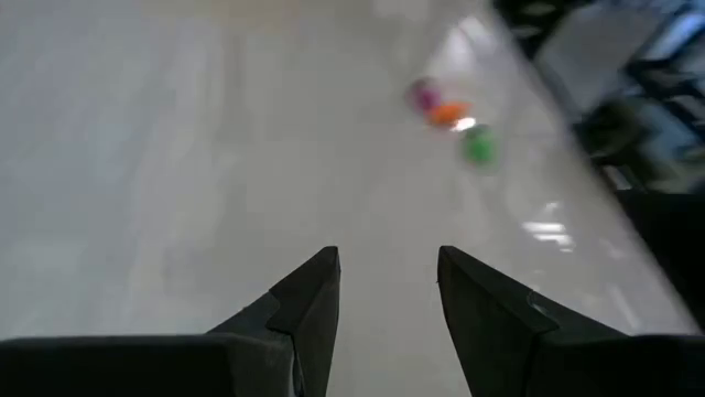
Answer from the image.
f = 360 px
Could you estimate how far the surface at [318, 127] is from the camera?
9.9 in
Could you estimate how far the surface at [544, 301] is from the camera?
2.7 in
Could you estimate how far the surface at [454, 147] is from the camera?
11.1 in
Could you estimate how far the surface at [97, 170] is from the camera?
7.1 in
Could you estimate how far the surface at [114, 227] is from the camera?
6.4 in
